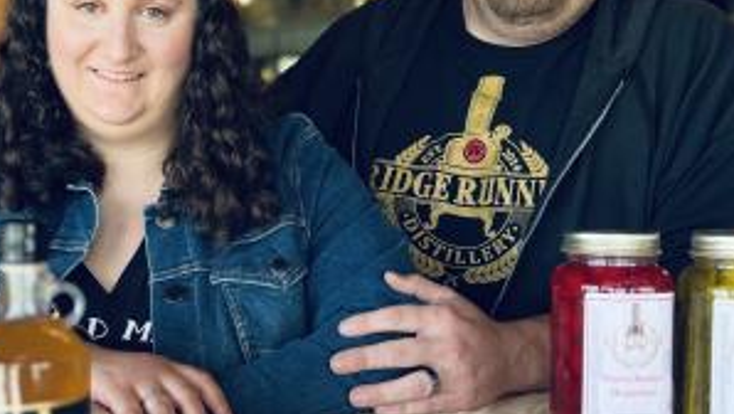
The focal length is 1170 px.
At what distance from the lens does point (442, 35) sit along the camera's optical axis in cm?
180

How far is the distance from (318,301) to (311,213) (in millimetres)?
104

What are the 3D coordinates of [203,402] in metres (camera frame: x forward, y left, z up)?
(1.13, 0.16, -0.19)

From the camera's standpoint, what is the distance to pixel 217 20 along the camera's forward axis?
1.34m

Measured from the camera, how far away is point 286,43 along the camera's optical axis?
433 cm

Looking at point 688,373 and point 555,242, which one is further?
point 555,242

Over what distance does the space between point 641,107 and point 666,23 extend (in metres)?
0.13

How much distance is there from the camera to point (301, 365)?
1224mm

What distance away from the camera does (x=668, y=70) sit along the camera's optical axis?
1.60 m

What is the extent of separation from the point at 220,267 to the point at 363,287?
0.17 m

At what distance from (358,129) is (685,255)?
19.9 inches

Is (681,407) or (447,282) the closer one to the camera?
(681,407)

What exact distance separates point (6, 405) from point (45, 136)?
0.73 m

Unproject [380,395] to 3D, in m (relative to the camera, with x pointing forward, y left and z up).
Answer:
(1.10, -0.01, -0.18)

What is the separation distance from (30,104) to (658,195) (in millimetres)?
828

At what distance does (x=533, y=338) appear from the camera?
49.4 inches

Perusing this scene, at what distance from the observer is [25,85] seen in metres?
1.36

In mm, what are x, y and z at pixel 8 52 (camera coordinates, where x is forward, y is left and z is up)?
(1373, 432, 186)

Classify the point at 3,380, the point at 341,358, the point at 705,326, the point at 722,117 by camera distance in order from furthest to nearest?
the point at 722,117
the point at 341,358
the point at 705,326
the point at 3,380

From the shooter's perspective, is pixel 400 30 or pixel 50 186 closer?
pixel 50 186

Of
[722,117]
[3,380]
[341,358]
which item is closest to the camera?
[3,380]

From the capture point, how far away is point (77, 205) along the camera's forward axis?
1.32 meters

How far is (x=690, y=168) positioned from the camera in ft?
5.16
